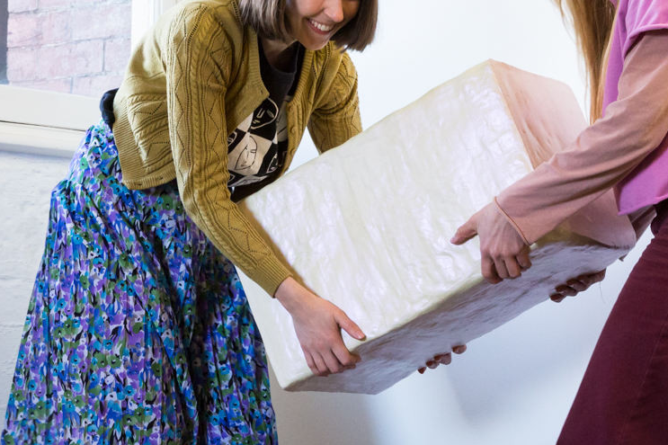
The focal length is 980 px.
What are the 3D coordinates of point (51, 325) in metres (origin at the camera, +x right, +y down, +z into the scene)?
(-0.45, 0.16, 1.65)

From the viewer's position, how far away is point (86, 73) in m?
2.33

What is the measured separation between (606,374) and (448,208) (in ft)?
0.91

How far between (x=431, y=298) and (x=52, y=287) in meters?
0.74

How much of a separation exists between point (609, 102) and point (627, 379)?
12.8 inches

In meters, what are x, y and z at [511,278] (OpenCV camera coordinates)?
(0.21, 0.07, 1.16)

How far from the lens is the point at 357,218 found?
51.1 inches

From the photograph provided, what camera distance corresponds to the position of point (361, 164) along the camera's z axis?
4.27 ft

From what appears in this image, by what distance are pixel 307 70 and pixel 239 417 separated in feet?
1.97

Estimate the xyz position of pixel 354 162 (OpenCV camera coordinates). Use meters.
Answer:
(0.03, -0.08, 1.31)

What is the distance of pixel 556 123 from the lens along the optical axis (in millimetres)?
1296

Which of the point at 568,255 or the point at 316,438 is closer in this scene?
the point at 568,255

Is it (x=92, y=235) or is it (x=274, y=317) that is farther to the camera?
(x=92, y=235)

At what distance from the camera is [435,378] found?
1.84 meters

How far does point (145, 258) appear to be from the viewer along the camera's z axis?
163 centimetres

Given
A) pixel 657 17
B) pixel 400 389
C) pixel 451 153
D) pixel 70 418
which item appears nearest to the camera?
pixel 657 17

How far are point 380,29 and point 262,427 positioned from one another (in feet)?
2.63

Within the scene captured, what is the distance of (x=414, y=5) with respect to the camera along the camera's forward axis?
1.89 m

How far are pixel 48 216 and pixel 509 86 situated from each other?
1037 millimetres

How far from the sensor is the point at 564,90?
1.38 metres

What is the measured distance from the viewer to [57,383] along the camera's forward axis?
5.33ft

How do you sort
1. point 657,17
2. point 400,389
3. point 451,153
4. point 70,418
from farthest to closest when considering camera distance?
point 400,389 > point 70,418 > point 451,153 > point 657,17

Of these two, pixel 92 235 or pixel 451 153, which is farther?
pixel 92 235
